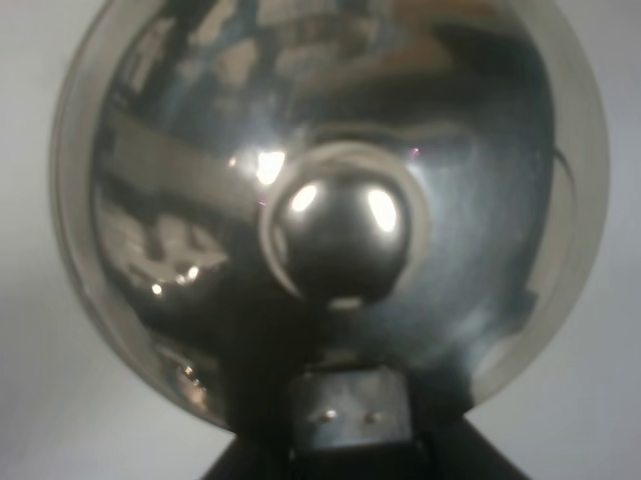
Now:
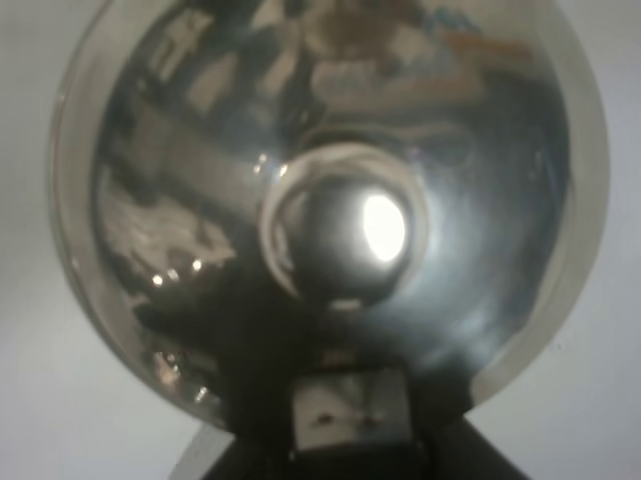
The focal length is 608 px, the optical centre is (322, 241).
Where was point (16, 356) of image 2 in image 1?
[109, 383]
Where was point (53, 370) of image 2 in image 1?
[146, 396]
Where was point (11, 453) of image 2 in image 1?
out of view
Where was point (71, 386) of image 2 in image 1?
[165, 413]
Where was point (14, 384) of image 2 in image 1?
[110, 412]
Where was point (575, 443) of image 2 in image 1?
out of view
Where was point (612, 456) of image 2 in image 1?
out of view
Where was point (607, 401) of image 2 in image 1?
out of view
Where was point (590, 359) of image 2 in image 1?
out of view
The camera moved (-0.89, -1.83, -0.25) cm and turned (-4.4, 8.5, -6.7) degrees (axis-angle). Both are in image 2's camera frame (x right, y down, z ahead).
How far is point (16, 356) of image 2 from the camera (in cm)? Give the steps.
Same point in image 1: (109, 383)
Lens distortion: small
With the camera's turn undone = (109, 383) rotated by (4.4, -8.5, 6.7) degrees = (-8, 310)
Disparity in y = 310 - 356 = -46 px
Pixels from centre = 310 - 241 = 69 px
Depth = (focal length · move down - pixels from centre · move ahead) / disparity = (608 · (-1.83) - 69 · (-0.25)) / (-46) = (-1112.64 - (-17.25)) / (-46) = -1095.39 / (-46) = 23.8 cm
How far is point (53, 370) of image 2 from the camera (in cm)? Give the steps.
Same point in image 1: (146, 396)
Lens distortion: small
With the camera's turn undone = (146, 396) rotated by (4.4, -8.5, 6.7) degrees = (32, 327)
Disparity in y = 327 - 370 = -43 px
Pixels from centre = 327 - 241 = 86 px
Depth = (focal length · move down - pixels from centre · move ahead) / disparity = (608 · (-1.83) - 86 · (-0.25)) / (-43) = (-1112.64 - (-21.5)) / (-43) = -1091.14 / (-43) = 25.4 cm
